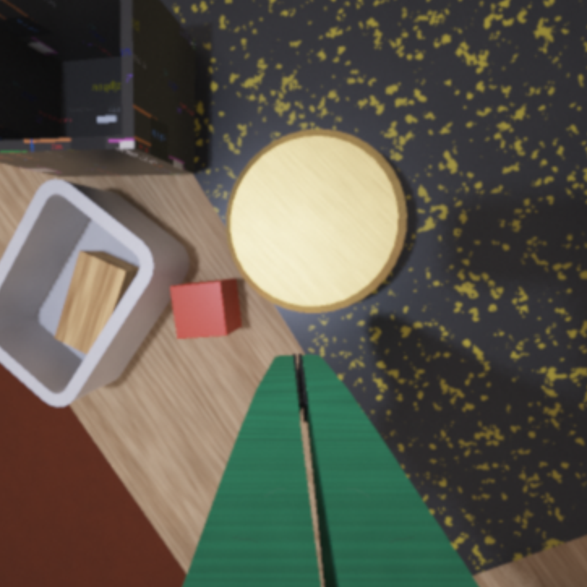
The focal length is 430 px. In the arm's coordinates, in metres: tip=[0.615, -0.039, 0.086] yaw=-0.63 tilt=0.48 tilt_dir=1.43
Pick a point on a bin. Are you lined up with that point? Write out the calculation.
Bin: pixel (72, 77)
Going straight down, the gripper lands at: (329, 311)
Gap right in the picture ≈ -0.152 m
Gap up in the picture ≈ 0.137 m
Picture right, in the arm's axes = (cos(yaw), sin(yaw)) = (cos(-0.63), sin(-0.63)) = (0.808, -0.589)
Picture up, in the arm's axes = (-sin(yaw), cos(yaw)) = (0.589, 0.808)
Move = gap right · picture right + gap up · picture up = -0.152 · (0.808, -0.589) + 0.137 · (0.589, 0.808) = (-0.042, 0.200) m
Target = tip + move = (0.615, -0.039) + (-0.042, 0.200) = (0.573, 0.161) m
Distance to move = √((-0.042)² + 0.200²) = 0.204 m
Lined up (within 0.02 m)? 0.204 ≥ 0.02, so no
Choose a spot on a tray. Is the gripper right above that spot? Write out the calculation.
Tray: pixel (44, 279)
Going straight down, the gripper lands at: (329, 311)
Gap right in the picture ≈ -0.175 m
Gap up in the picture ≈ 0.017 m
Picture right, in the arm's axes = (cos(yaw), sin(yaw)) = (cos(-0.63), sin(-0.63)) = (0.808, -0.589)
Picture up, in the arm's axes = (-sin(yaw), cos(yaw)) = (0.589, 0.808)
Move = gap right · picture right + gap up · picture up = -0.175 · (0.808, -0.589) + 0.017 · (0.589, 0.808) = (-0.131, 0.117) m
Target = tip + move = (0.615, -0.039) + (-0.131, 0.117) = (0.484, 0.078) m
Distance to move = √((-0.131)² + 0.117²) = 0.176 m
Lined up (within 0.02 m)? 0.176 ≥ 0.02, so no
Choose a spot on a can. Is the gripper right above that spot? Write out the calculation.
Can: pixel (317, 221)
Going straight down, the gripper lands at: (329, 311)
Gap right in the picture ≈ -0.003 m
Gap up in the picture ≈ 0.047 m
Picture right, in the arm's axes = (cos(yaw), sin(yaw)) = (cos(-0.63), sin(-0.63)) = (0.808, -0.589)
Picture up, in the arm's axes = (-sin(yaw), cos(yaw)) = (0.589, 0.808)
Move = gap right · picture right + gap up · picture up = -0.003 · (0.808, -0.589) + 0.047 · (0.589, 0.808) = (0.025, 0.040) m
Target = tip + move = (0.615, -0.039) + (0.025, 0.040) = (0.640, 0.001) m
Distance to move = √(0.025² + 0.040²) = 0.047 m
Lined up (within 0.02 m)? 0.047 ≥ 0.02, so no
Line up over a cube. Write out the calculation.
Cube: pixel (206, 308)
Going straight down, the gripper lands at: (329, 311)
Gap right in the picture ≈ -0.061 m
Gap up in the picture ≈ 0.004 m
Picture right, in the arm's axes = (cos(yaw), sin(yaw)) = (cos(-0.63), sin(-0.63)) = (0.808, -0.589)
Picture up, in the arm's axes = (-sin(yaw), cos(yaw)) = (0.589, 0.808)
Move = gap right · picture right + gap up · picture up = -0.061 · (0.808, -0.589) + 0.004 · (0.589, 0.808) = (-0.047, 0.039) m
Target = tip + move = (0.615, -0.039) + (-0.047, 0.039) = (0.568, 0.000) m
Distance to move = √((-0.047)² + 0.039²) = 0.061 m
Lined up before the move (within 0.02 m)? 0.061 ≥ 0.02, so no
